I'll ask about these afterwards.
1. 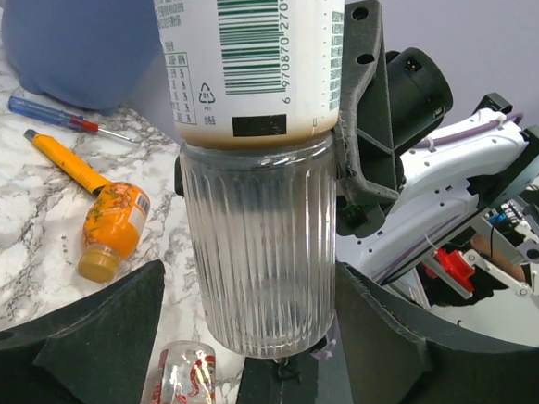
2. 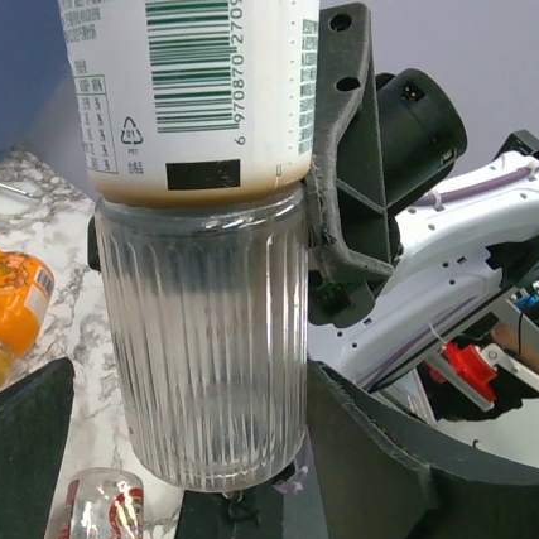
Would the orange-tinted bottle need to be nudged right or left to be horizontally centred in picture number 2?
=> Right
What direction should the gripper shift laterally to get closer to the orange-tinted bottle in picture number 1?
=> Left
